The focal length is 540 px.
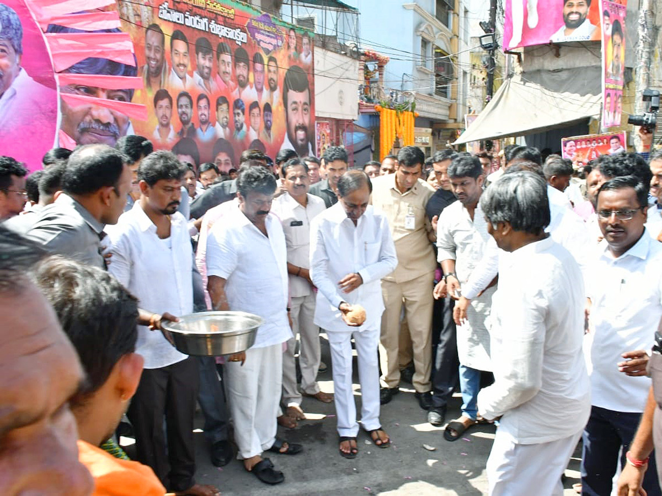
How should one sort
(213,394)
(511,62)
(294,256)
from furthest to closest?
(511,62)
(294,256)
(213,394)

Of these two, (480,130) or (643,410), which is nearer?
(643,410)

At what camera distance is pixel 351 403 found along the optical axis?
3.98 m

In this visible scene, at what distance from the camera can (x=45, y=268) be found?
1.24 meters

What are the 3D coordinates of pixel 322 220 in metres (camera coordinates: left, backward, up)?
(0.06, -3.98, 0.20)

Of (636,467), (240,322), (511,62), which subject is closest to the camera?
(636,467)

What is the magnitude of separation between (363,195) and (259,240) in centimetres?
82

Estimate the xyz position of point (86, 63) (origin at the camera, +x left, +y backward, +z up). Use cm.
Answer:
(415, -920, 313)

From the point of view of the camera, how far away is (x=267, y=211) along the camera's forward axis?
3.62m

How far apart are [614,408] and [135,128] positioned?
9.81 metres

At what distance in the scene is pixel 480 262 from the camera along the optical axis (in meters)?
4.12

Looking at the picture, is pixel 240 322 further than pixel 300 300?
No

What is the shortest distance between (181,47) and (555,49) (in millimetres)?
9847

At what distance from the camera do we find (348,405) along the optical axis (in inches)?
155

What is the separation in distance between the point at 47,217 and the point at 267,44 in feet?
43.7

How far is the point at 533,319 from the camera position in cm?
210

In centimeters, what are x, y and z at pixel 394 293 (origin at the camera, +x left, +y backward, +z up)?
(-57, -481, -40)

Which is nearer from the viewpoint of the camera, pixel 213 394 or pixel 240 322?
pixel 240 322

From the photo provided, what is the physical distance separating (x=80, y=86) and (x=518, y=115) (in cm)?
1068

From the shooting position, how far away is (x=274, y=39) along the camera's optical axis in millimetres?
14883

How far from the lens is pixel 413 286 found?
480 cm

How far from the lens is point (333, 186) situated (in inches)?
224

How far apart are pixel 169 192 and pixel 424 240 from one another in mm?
2525
